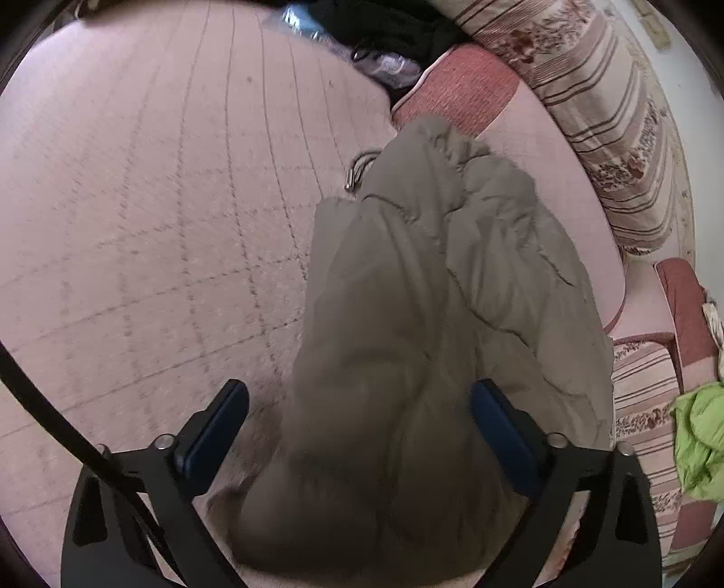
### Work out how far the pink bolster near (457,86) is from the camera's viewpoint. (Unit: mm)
283mm

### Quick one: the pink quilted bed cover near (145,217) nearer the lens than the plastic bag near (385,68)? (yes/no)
yes

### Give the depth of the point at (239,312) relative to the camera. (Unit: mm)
131mm

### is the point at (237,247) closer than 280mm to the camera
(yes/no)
yes

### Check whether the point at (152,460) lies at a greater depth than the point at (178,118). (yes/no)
no

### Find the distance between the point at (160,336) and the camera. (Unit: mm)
103mm

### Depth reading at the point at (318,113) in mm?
215mm

